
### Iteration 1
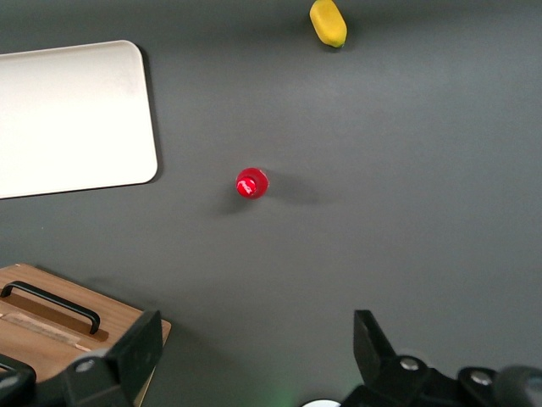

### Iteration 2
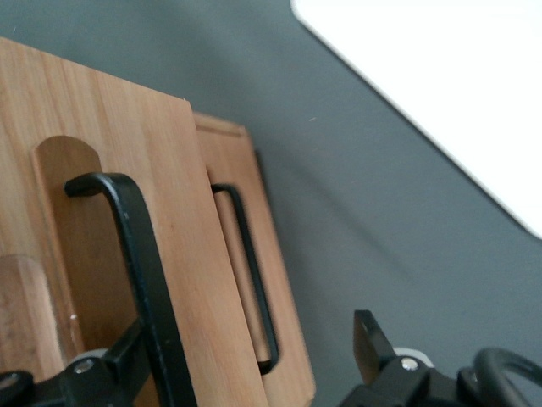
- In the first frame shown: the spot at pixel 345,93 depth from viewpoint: 62.5 cm
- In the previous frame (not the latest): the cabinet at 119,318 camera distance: 63.0 cm
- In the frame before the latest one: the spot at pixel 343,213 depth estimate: 65.1 cm
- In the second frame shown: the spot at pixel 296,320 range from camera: 40.3 cm
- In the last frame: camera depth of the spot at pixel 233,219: 30.1 cm
